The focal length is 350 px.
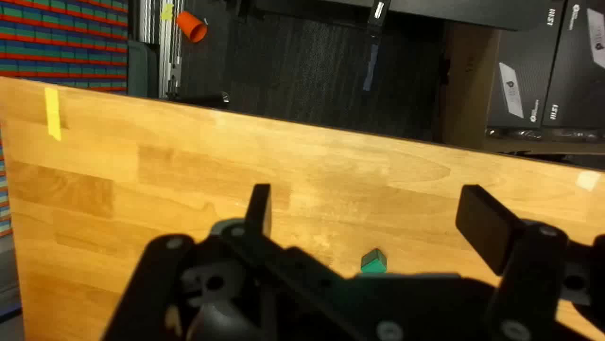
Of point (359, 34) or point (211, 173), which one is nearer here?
point (211, 173)

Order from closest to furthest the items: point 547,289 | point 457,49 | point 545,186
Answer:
point 547,289, point 545,186, point 457,49

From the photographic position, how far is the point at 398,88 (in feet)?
4.202

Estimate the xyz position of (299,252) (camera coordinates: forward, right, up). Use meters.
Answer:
(0.096, -0.001, -0.022)

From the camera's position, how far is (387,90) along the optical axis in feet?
4.229

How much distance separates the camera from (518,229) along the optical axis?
4.84 inches

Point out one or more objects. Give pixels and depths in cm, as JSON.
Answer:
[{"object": "yellow tape strip", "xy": [54, 114], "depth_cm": 61.1}, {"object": "green block", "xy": [374, 261], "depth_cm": 52.8}]

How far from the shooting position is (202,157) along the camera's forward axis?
1.877ft

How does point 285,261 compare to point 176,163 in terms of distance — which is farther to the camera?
point 176,163

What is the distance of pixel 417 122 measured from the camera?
1.297 meters

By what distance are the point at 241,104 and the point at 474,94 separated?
866 millimetres

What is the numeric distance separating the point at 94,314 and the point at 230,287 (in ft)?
2.468

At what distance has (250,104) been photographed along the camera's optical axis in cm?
140.3

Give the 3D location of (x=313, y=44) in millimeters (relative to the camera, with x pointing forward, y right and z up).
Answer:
(1304, 35, 477)

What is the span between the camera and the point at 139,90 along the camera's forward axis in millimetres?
1319

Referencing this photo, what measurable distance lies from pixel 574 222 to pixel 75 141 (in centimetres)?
79.7

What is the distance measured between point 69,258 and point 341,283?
772mm

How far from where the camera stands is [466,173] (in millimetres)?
491
